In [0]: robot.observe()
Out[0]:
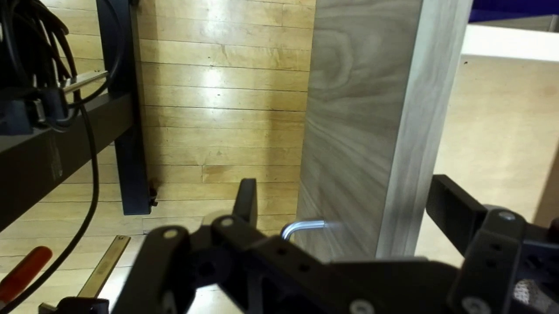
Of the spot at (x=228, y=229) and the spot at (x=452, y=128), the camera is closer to the spot at (x=228, y=229).
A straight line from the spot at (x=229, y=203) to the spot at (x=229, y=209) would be 24 millimeters long.
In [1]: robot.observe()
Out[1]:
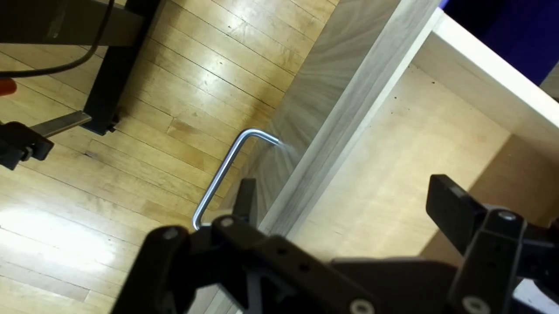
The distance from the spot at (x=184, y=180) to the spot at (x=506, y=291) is 1086 millimeters.
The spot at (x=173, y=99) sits 998 millimeters from the camera.
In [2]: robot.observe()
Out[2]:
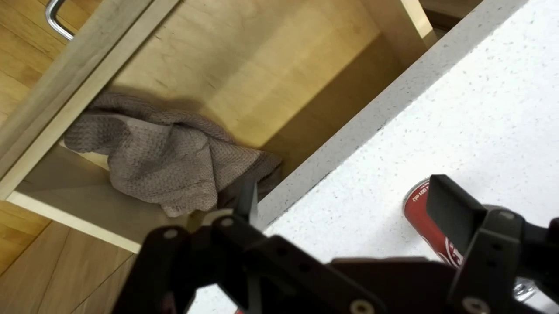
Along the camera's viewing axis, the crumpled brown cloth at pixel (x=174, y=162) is 355 millimeters out.
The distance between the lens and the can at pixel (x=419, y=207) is 281 millimeters.
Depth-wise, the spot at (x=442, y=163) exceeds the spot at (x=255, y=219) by 151 millimeters.
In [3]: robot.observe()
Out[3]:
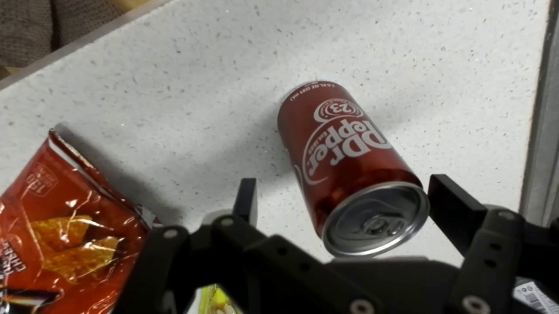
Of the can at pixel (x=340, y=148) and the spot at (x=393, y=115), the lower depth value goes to the can at pixel (x=340, y=148).
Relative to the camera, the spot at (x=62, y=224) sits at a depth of 202 millimeters.
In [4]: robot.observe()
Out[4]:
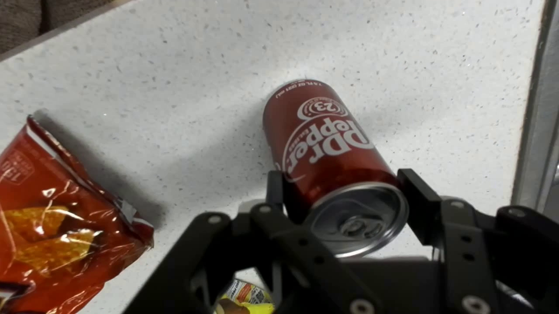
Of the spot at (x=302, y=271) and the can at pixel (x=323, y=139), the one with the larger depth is the can at pixel (x=323, y=139).
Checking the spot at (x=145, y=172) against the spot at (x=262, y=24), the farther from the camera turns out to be the spot at (x=145, y=172).
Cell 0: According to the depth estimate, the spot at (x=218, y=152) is 1012 millimeters from the camera.
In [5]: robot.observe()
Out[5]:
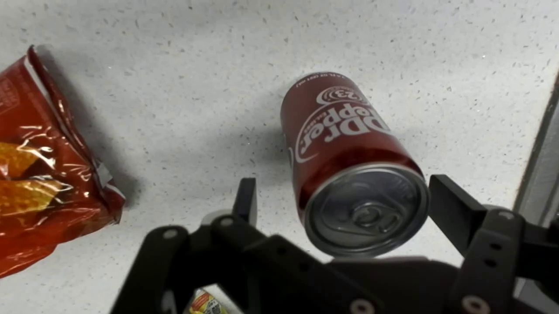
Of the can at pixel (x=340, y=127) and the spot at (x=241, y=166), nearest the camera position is the can at pixel (x=340, y=127).
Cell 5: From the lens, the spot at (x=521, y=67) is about 217 millimeters away.
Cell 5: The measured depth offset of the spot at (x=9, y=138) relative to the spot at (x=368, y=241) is 36 millimeters.
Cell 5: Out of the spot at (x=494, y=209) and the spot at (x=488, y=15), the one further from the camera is the spot at (x=488, y=15).
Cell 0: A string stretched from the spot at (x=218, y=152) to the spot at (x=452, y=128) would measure 829 millimeters.
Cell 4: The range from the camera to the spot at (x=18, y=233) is 195 millimeters.
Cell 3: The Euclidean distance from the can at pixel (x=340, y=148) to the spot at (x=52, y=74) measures 164 millimeters.
